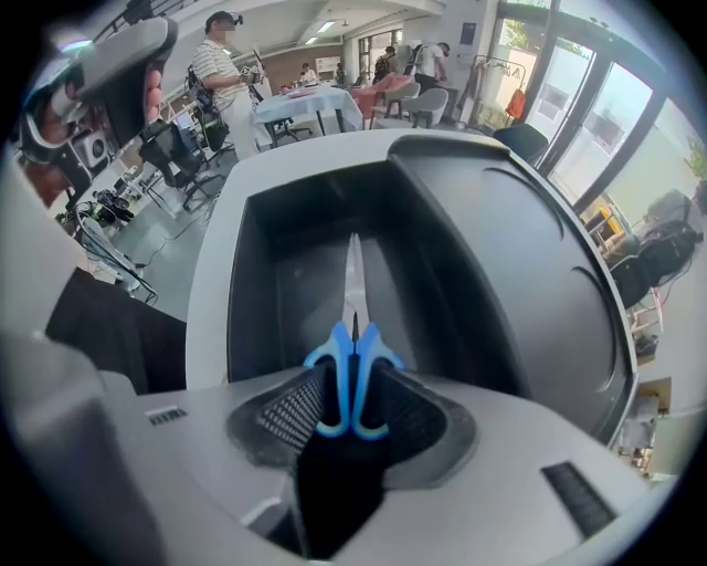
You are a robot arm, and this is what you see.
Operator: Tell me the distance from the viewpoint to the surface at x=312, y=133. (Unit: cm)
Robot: 193.5 cm
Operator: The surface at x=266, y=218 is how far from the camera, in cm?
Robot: 16.3 cm
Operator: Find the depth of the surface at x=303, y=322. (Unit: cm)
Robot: 14.8 cm
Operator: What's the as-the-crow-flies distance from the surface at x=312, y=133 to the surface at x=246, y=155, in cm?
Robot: 127.0 cm
